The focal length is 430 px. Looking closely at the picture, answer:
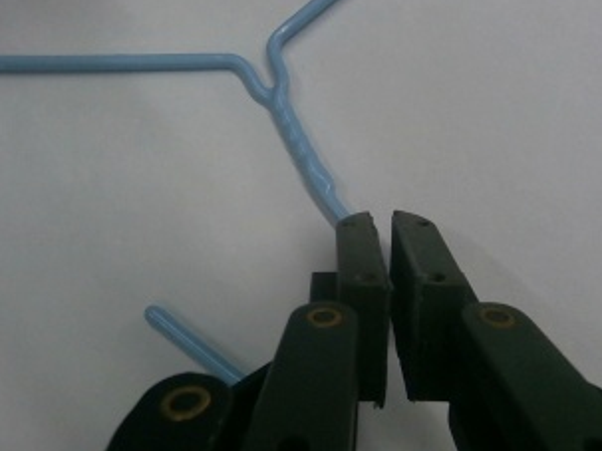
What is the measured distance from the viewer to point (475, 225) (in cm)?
11.3

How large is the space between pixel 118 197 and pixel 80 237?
0.048ft

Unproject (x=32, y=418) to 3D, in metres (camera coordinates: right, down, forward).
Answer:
(-0.064, 0.047, 0.110)

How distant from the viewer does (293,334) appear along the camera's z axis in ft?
0.210

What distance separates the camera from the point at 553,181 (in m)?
0.115

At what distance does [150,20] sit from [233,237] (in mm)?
81

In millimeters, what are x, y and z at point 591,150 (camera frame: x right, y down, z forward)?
(84, -22, 117)

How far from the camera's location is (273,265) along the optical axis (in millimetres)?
115

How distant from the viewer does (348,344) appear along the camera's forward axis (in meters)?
0.061

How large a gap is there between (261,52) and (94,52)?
0.053 meters

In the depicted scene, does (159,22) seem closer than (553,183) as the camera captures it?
No

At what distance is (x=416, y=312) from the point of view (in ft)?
0.236

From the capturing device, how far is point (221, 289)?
115mm

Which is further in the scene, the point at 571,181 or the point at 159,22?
the point at 159,22

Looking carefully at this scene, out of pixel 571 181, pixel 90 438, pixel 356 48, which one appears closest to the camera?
pixel 90 438

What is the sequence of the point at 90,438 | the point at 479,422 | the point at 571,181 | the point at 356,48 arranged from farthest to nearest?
the point at 356,48
the point at 571,181
the point at 90,438
the point at 479,422

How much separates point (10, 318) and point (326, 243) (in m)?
0.084

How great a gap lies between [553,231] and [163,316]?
102 millimetres

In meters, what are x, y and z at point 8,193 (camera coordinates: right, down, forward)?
(-0.071, -0.008, 0.112)

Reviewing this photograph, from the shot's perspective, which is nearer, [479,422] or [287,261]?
[479,422]

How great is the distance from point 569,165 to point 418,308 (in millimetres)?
78

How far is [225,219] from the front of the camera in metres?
0.121

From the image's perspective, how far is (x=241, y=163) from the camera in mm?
126
